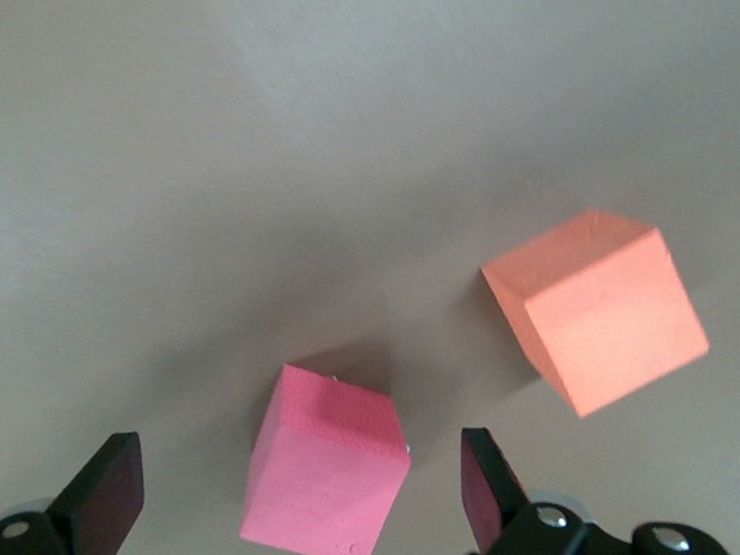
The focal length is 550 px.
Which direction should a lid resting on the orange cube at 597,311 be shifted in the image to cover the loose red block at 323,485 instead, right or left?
left

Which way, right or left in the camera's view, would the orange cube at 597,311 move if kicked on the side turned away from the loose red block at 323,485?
left

